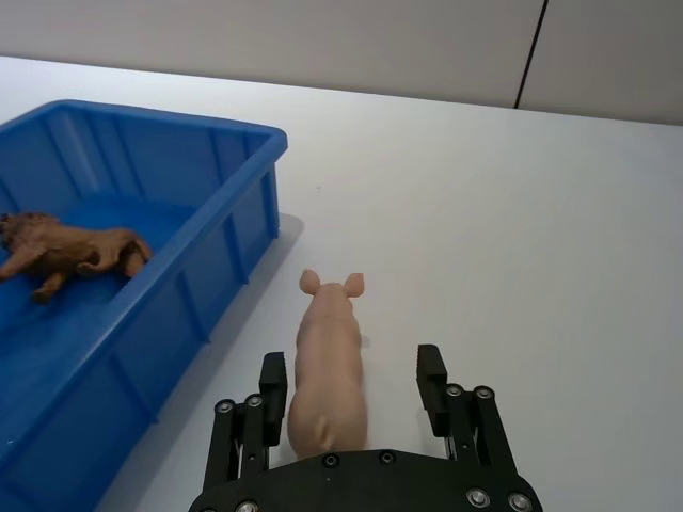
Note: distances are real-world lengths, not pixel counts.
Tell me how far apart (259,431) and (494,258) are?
209 millimetres

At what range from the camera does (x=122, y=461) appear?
0.180 metres

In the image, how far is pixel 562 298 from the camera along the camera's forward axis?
260 mm

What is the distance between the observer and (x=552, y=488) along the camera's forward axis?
0.178 m

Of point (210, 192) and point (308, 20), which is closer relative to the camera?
point (210, 192)

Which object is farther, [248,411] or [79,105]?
[79,105]

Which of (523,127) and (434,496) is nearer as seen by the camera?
(434,496)

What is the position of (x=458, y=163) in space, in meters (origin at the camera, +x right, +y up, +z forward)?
(0.108, 0.085, 0.383)

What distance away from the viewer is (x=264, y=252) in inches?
11.38

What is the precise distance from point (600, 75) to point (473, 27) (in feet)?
0.474

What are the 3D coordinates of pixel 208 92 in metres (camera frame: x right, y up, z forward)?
(-0.157, 0.197, 0.500)

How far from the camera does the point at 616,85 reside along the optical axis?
0.445 metres

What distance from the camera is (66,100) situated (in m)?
0.295

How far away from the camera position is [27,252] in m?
0.230

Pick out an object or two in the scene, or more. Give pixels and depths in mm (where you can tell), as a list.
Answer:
- pink pig (329,364)
- blue box (229,236): 232 mm
- brown lion (69,251): 242 mm

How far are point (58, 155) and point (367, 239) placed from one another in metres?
0.230

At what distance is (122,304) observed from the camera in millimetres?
156

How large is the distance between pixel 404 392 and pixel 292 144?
27.6cm
